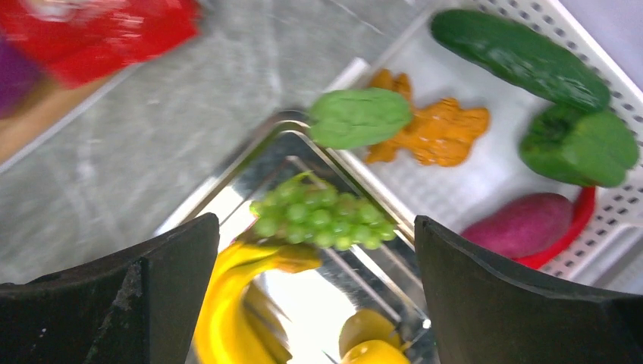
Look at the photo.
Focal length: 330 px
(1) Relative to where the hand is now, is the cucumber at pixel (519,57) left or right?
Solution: right
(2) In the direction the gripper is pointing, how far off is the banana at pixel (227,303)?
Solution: 2.3 cm
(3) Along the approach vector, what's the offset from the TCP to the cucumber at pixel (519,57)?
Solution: 18.6 cm
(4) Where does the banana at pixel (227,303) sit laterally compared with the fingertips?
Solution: left: 8.4 cm
